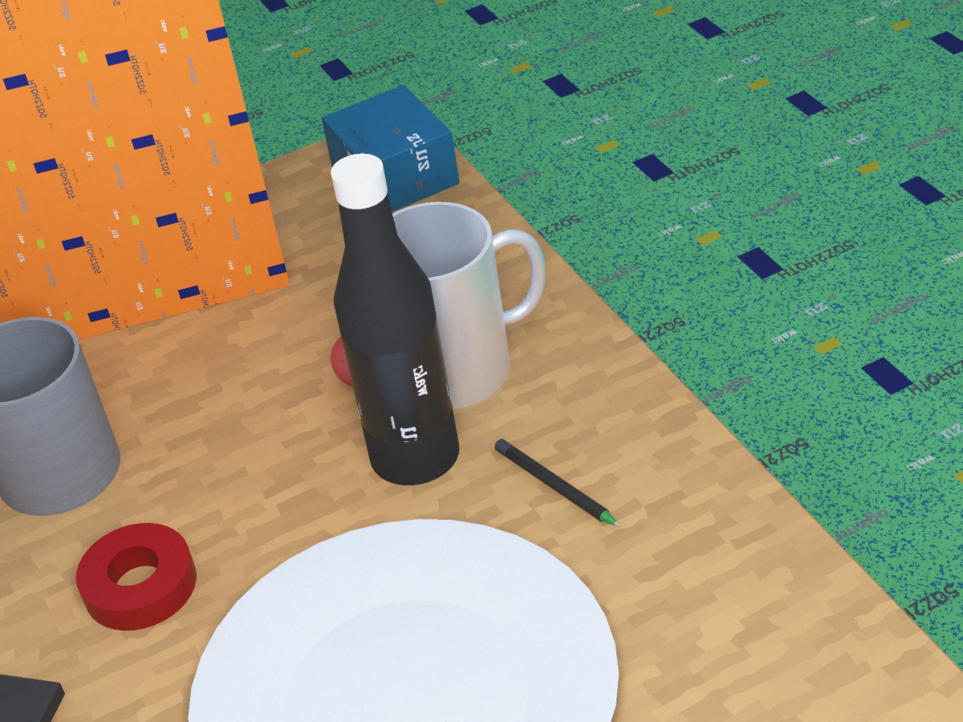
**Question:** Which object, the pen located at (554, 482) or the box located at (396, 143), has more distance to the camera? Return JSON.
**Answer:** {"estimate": "box"}

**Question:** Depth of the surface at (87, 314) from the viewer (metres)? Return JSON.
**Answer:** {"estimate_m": 1.221}

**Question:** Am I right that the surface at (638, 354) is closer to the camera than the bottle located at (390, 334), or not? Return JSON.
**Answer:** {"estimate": false}

